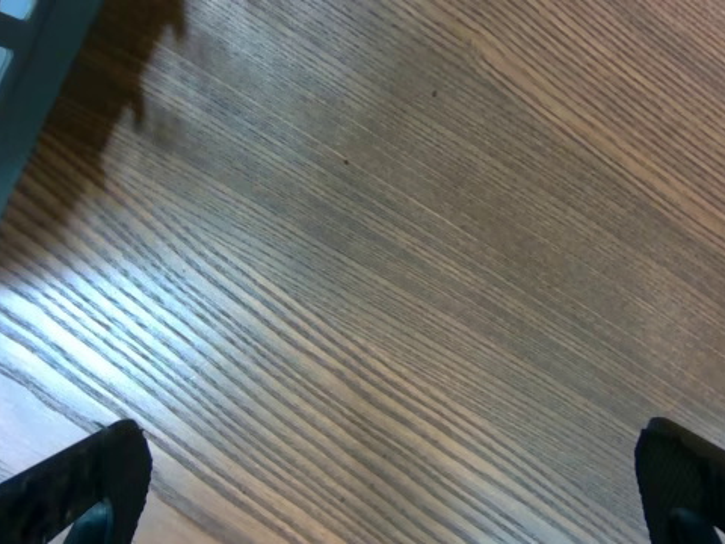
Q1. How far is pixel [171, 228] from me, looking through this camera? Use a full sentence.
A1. Looking through the camera, pixel [171, 228] is about 0.221 m away.

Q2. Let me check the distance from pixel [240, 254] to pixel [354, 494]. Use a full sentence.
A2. In the real scene, pixel [240, 254] and pixel [354, 494] are separated by 0.124 m, point to point.

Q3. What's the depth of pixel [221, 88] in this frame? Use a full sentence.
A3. The range from the camera to pixel [221, 88] is 0.208 m.

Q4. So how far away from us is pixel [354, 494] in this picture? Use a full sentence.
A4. From where the picture was taken, pixel [354, 494] is about 0.233 m away.

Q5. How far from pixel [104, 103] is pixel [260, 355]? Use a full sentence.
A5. distance from pixel [260, 355] to pixel [104, 103] is roughly 0.127 m

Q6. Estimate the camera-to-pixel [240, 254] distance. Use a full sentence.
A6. In camera coordinates, pixel [240, 254] has a depth of 0.219 m.

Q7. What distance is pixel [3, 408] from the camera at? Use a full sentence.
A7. Relative to the camera, pixel [3, 408] sits at a depth of 0.245 m.

